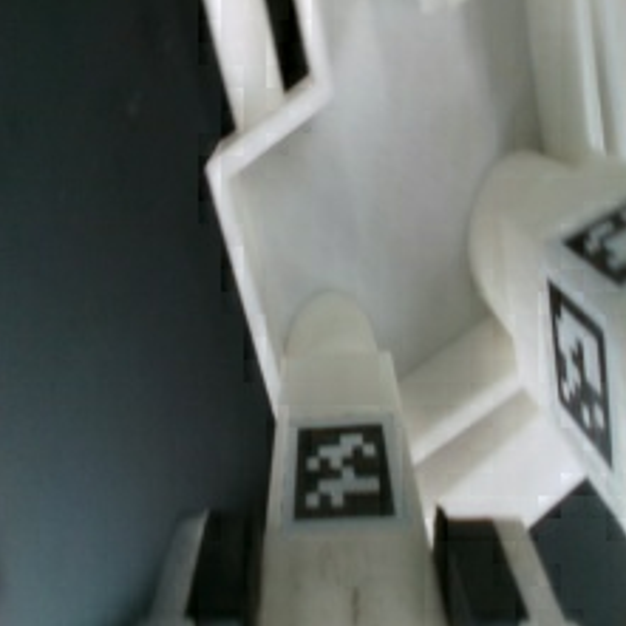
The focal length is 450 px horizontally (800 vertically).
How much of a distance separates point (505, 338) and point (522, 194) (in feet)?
0.098

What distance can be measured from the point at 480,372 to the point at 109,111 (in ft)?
0.406

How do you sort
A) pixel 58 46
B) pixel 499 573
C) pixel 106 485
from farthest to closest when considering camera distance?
pixel 106 485
pixel 58 46
pixel 499 573

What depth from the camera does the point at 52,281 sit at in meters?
0.146

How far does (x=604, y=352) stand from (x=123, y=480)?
14.7 centimetres

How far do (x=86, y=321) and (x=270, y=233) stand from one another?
6.3 centimetres

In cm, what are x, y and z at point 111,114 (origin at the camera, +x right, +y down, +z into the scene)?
(-6.1, -3.4, 13.8)

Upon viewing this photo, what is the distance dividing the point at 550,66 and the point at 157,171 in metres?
0.121

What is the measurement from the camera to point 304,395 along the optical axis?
0.293ft

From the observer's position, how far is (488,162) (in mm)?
146

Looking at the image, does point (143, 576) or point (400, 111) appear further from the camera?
point (143, 576)

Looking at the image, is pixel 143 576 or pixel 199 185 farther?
pixel 143 576

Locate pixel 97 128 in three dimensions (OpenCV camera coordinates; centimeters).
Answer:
(-6.6, -3.2, 13.8)

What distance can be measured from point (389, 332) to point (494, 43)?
0.201 feet

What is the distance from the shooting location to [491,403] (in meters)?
0.137

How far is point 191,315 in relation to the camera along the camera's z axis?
0.151 metres

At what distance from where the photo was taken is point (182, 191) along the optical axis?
0.470 ft

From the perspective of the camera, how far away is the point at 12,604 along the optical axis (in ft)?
0.545

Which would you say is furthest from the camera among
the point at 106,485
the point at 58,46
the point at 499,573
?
the point at 106,485

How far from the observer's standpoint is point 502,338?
0.145 metres

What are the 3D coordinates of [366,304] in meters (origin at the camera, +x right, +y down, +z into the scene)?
(0.018, -0.002, 0.152)

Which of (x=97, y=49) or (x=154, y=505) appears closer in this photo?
(x=97, y=49)

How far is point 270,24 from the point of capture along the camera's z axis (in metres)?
0.135
